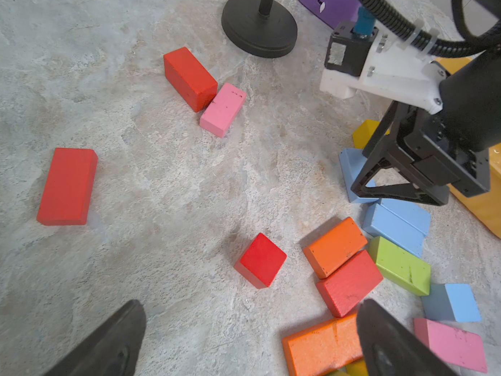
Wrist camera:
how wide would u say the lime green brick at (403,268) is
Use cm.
approx. 3.2 cm

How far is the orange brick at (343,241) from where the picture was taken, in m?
approx. 0.226 m

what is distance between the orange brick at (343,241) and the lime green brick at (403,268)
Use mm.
approx. 64 mm

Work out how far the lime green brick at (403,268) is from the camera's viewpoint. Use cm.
approx. 23.0 cm

